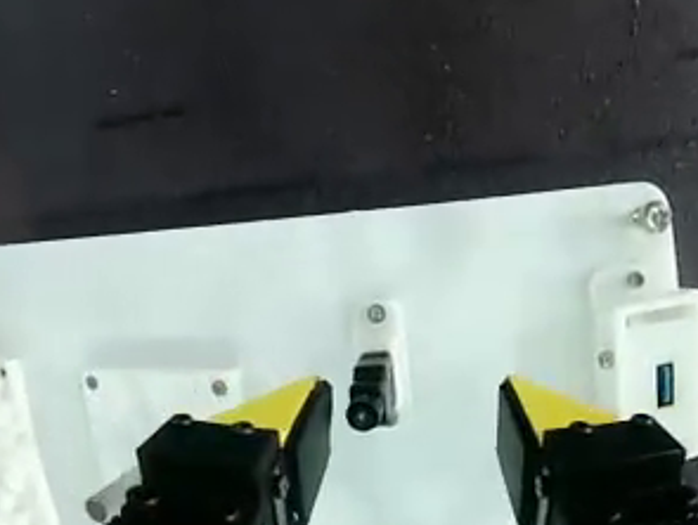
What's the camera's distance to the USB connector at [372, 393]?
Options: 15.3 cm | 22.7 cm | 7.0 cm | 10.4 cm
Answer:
10.4 cm
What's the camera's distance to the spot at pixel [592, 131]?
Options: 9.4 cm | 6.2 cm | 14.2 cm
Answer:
14.2 cm
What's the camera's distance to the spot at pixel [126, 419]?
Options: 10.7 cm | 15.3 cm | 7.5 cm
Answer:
15.3 cm
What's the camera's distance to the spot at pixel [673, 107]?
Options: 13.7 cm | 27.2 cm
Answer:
13.7 cm
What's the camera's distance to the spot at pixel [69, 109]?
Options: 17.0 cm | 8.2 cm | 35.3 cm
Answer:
17.0 cm
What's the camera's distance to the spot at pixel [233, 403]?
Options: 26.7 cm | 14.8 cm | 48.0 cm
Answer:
14.8 cm
